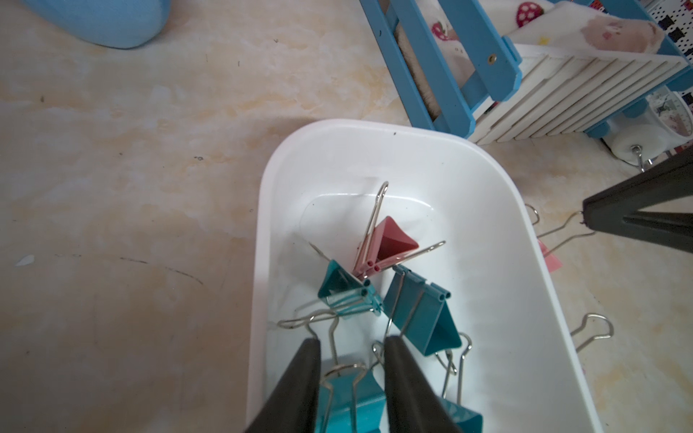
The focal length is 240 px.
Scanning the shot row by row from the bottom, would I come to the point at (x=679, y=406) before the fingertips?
Yes.

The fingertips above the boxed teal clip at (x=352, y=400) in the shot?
Yes.

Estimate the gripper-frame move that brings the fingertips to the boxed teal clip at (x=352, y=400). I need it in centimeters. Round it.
Right 0 centimetres, then down 5 centimetres, then forward 1 centimetre.

